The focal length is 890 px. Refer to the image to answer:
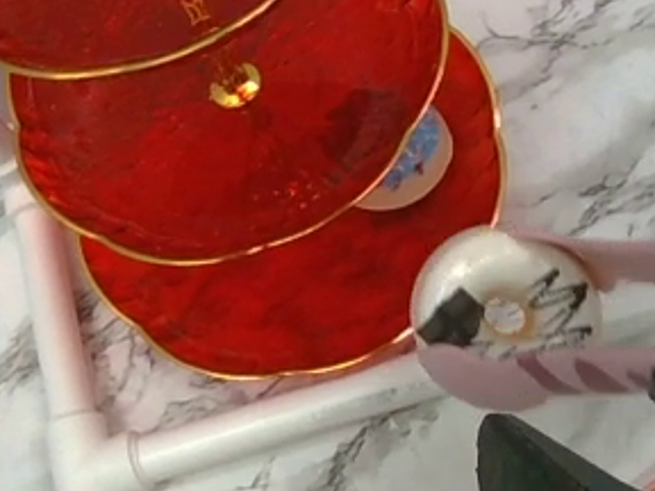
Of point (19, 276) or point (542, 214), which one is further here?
point (19, 276)

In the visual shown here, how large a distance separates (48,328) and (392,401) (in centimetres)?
19.4

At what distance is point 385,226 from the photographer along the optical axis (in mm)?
500

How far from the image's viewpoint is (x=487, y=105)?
18.81 inches

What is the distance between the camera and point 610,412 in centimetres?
44.5

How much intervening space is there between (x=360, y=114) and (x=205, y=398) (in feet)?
0.610

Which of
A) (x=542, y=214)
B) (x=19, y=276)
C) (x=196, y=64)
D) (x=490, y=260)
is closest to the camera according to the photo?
(x=490, y=260)

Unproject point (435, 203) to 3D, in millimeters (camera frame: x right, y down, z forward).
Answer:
(58, -22, 495)

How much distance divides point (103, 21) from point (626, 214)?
30.5 cm

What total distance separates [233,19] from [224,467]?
0.886ft

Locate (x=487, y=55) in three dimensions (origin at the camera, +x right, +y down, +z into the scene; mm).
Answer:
(91, -108, 529)

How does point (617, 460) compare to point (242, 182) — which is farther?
point (617, 460)

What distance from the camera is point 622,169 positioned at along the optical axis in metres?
0.491

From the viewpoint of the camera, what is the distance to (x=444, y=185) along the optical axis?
1.620ft

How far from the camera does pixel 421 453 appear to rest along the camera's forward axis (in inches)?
17.82

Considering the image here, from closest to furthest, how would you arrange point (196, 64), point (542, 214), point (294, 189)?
point (294, 189) < point (196, 64) < point (542, 214)

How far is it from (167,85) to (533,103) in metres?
0.212

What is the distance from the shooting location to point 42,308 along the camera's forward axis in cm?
49.0

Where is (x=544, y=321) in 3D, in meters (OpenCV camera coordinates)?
(0.073, 0.026, 0.307)

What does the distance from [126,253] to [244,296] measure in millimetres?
143

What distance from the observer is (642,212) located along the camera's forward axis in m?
0.480

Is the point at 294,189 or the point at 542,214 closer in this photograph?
the point at 294,189

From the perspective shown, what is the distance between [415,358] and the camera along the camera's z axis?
0.447 metres
